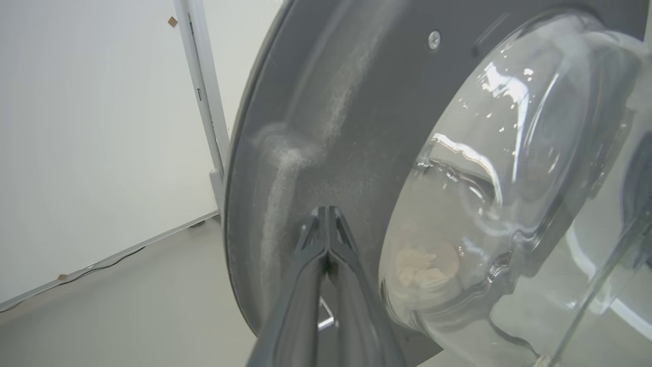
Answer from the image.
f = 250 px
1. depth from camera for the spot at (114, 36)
47.2 cm
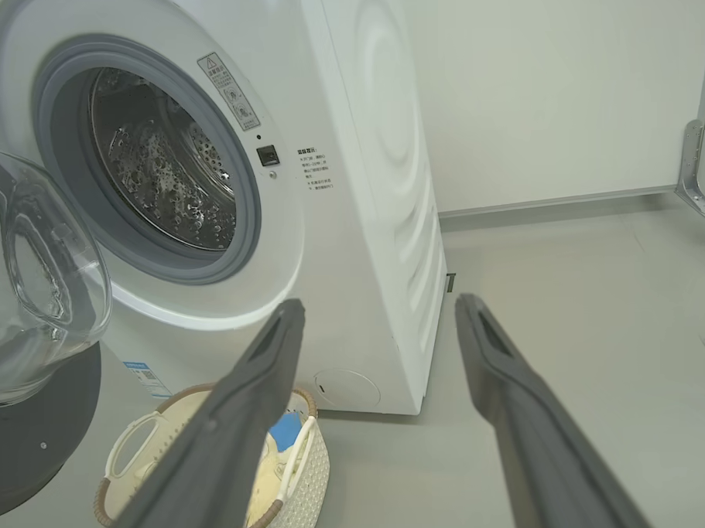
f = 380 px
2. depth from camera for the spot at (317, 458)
52.3 cm
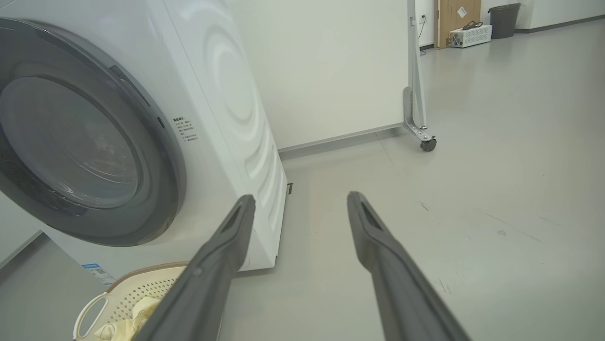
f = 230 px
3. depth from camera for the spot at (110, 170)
54.1 cm
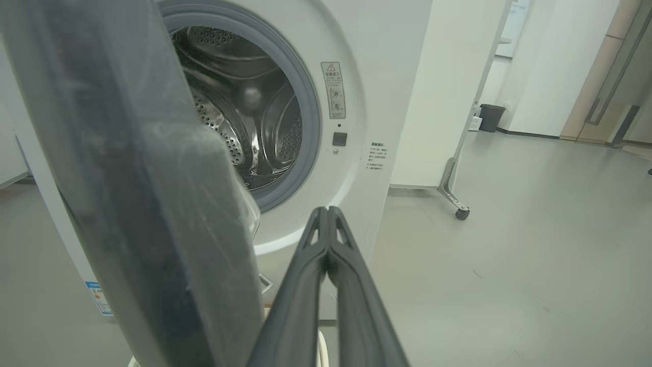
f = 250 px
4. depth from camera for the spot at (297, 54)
33.4 cm
